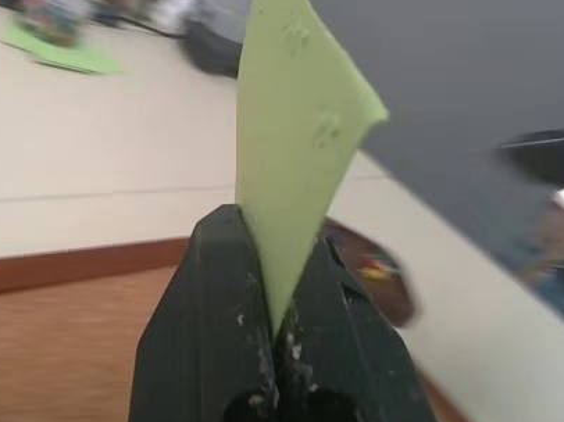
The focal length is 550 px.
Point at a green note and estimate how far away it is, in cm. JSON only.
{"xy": [85, 58], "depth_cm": 50.2}
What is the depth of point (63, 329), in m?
0.218
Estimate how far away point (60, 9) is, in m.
0.500
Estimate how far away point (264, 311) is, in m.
0.068
